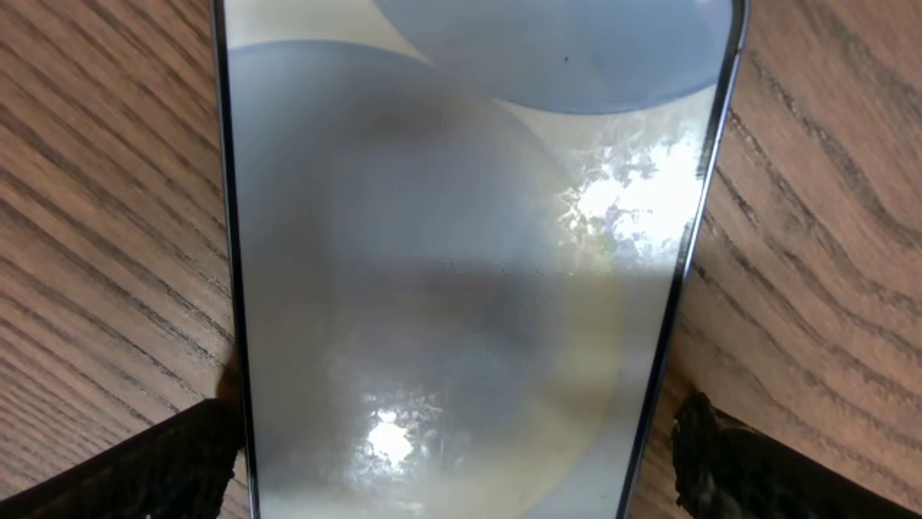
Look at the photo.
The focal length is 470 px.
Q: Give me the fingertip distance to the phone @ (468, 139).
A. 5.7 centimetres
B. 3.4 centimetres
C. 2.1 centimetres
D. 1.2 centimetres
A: A
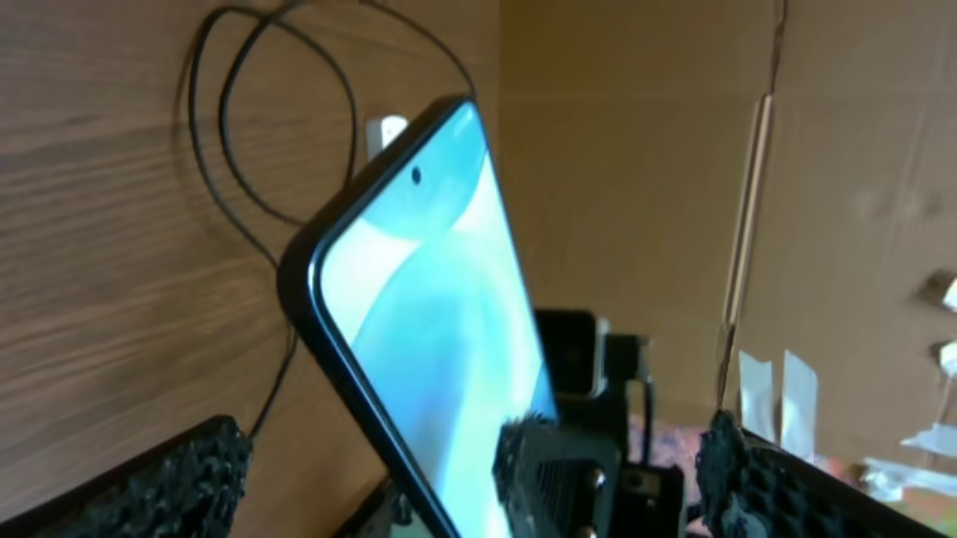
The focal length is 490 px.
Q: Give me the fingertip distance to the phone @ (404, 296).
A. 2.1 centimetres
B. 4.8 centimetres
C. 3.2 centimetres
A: C
